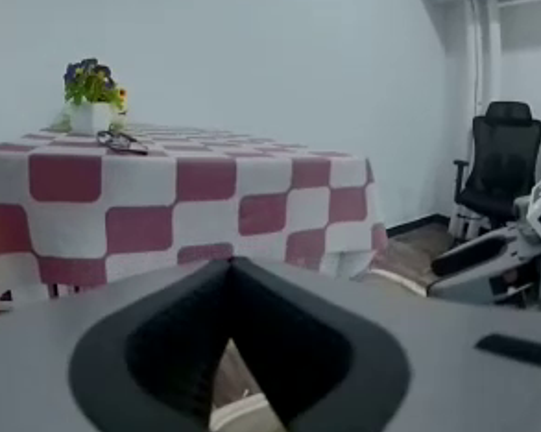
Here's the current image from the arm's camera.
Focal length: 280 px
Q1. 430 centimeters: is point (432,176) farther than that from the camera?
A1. no

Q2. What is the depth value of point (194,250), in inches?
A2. 14.7 inches

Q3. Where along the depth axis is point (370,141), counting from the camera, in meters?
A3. 1.703 meters

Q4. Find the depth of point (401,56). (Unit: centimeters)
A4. 168.8 centimeters

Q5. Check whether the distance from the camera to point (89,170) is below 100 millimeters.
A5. no

